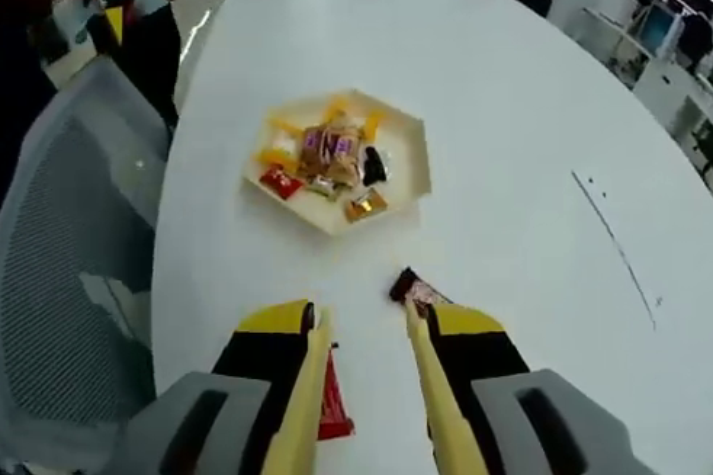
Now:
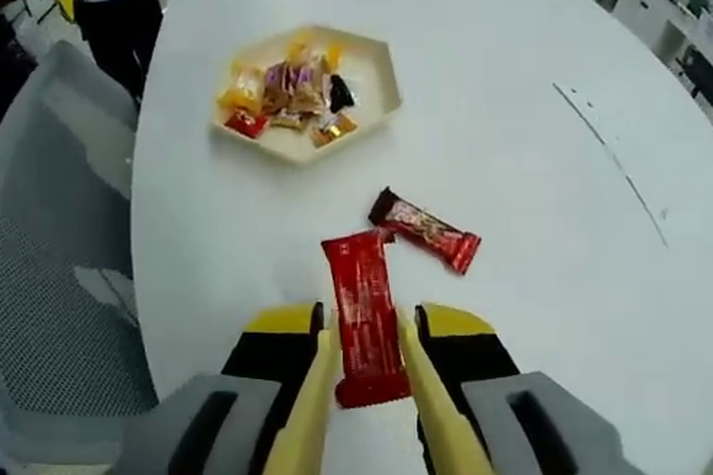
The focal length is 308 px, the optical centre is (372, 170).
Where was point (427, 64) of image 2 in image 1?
[458, 146]
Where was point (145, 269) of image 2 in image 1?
[164, 305]
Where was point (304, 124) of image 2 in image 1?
[336, 193]
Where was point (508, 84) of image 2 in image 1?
[531, 173]
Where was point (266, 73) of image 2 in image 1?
[304, 134]
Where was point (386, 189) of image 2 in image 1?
[408, 269]
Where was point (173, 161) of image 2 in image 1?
[203, 206]
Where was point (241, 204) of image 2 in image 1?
[269, 263]
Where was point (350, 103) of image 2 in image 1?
[383, 179]
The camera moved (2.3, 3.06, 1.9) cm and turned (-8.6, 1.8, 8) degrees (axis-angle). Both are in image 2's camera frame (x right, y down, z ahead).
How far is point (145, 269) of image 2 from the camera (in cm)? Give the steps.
In image 1: (164, 305)
Lens distortion: too large to triangulate
Depth by eye: about 22.0 cm
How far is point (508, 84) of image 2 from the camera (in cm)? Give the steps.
In image 1: (531, 173)
Lens distortion: too large to triangulate
Depth by eye: about 38.3 cm
